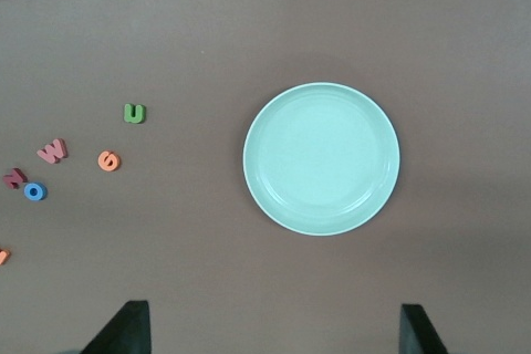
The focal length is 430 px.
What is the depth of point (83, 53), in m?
0.543
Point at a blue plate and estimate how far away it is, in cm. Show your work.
Position in the image: (322, 151)
Edge pixels: (243, 159), (398, 159)
Size in the image = 398 - 243 = 155 px
True size: about 19.7 cm
Depth = focal length * true size / size in the image = 430 * 19.7 / 155 = 54.7 cm
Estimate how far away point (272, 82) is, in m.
0.549
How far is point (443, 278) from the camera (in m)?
0.601
